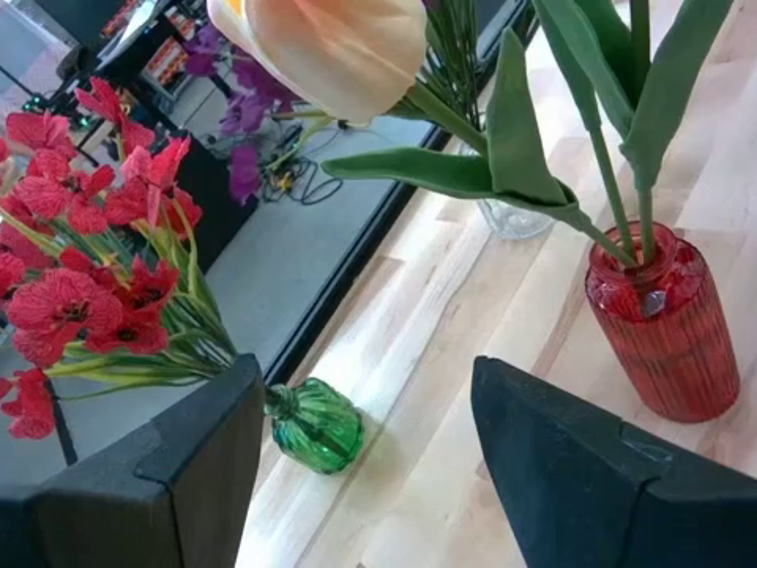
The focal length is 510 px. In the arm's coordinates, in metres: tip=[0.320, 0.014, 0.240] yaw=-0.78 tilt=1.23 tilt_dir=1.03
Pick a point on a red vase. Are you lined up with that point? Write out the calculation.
Red vase: at (661, 322)
Going straight down, the gripper lands: below the image
Gap right in the image ≈ 0.073 m
Gap up in the image ≈ 0.090 m
Image right, in the arm's axes = (cos(yaw), sin(yaw)) = (cos(-0.78), sin(-0.78)) = (0.711, -0.703)
Image up, in the arm's axes = (-sin(yaw), cos(yaw)) = (0.703, 0.711)
Move = gap right · image right + gap up · image up = 0.073 · (0.711, -0.703) + 0.090 · (0.703, 0.711) = (0.115, 0.013) m
New position = tip + move = (0.320, 0.014) + (0.115, 0.013) = (0.435, 0.027) m
Length of the move = √(0.115² + 0.013²) = 0.116 m
Lined up (within 0.02 m)? 0.116 ≥ 0.02, so no
